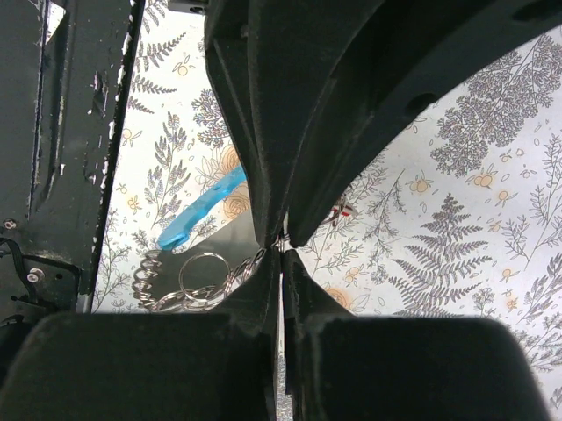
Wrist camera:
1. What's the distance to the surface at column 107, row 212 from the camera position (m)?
Depth: 0.321 metres.
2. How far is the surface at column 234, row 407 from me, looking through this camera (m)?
It's roughly 0.043 metres from the lens.
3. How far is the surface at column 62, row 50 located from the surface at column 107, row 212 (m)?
Somewhere around 0.139 metres.
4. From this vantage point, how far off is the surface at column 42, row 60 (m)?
0.270 metres.
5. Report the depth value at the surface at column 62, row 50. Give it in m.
Approximately 0.268 metres.
